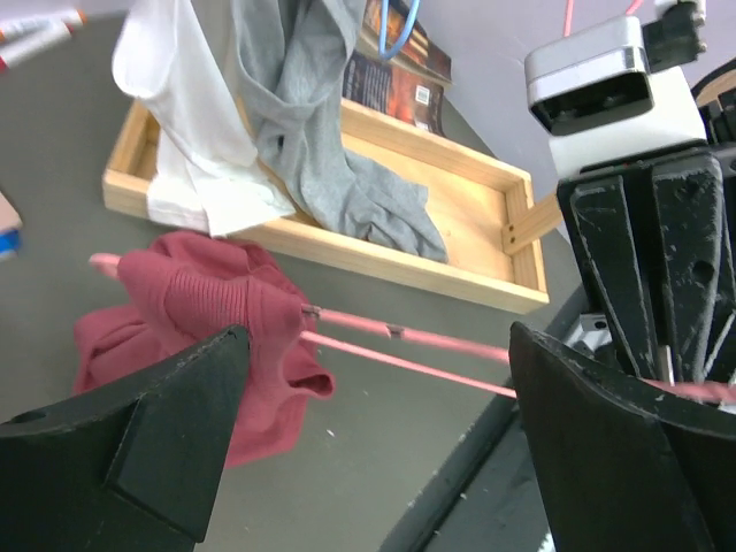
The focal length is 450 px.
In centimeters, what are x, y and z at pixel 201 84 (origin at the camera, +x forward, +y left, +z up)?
(32.7, 12.6, 14.1)

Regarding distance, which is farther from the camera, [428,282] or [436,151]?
[436,151]

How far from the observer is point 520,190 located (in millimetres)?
734

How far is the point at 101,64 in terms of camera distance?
21.09 inches

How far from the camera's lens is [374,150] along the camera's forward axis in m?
0.674

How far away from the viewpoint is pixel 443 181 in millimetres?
713

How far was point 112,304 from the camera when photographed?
0.437m

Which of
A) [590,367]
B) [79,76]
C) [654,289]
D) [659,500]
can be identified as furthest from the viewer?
[79,76]

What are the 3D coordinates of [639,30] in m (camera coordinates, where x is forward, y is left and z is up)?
(0.156, -0.094, 0.087)

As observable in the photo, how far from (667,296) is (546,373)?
0.325ft

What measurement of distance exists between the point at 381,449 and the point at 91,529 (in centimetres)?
45.6

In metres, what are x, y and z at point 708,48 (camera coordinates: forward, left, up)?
(0.599, -0.452, 0.307)

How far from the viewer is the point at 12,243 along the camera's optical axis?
41.7cm

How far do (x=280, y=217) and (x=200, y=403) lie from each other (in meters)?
0.406

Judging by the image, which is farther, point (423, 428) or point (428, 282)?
point (428, 282)

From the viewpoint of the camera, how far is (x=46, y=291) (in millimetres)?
416

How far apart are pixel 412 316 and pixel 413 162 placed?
25.6 cm

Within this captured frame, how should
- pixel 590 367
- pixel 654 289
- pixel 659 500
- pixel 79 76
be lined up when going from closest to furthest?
pixel 659 500, pixel 590 367, pixel 654 289, pixel 79 76

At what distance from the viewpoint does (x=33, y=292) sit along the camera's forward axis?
0.412 meters

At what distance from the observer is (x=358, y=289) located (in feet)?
1.870

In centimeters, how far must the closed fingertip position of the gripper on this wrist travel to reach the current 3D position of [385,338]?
41.2

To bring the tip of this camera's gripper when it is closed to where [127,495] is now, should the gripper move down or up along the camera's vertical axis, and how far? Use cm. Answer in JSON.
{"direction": "down", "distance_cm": 2.0}

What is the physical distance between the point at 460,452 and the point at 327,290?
256mm

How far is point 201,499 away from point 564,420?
91mm

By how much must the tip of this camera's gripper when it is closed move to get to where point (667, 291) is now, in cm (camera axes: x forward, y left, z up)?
(3.0, -11.7, 1.3)

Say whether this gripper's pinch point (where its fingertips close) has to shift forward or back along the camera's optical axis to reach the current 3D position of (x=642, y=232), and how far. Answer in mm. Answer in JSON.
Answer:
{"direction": "forward", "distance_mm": 38}

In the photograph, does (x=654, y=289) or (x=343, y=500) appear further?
(x=343, y=500)
